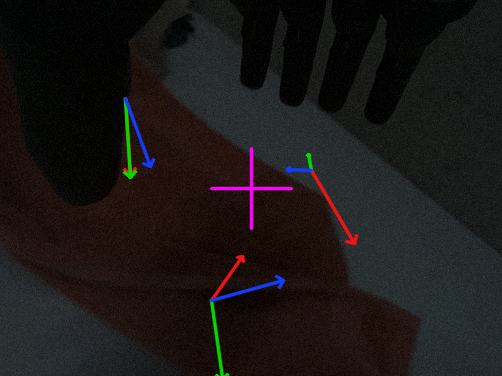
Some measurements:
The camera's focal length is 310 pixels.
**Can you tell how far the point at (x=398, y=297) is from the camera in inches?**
Somewhere near 14.0 inches.

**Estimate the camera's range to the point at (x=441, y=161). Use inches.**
22.2 inches or so.

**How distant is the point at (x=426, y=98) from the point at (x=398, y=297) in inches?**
15.1 inches or so.

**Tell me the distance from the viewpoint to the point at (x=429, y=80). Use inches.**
That's 21.6 inches.

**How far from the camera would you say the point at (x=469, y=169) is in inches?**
That's 21.2 inches.

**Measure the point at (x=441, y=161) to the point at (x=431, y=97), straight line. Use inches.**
~4.7 inches

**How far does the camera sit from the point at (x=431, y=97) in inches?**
It's about 21.7 inches away.

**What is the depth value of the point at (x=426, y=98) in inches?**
It's about 22.0 inches away.

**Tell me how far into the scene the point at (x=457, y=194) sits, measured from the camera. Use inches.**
Looks like 22.0 inches.

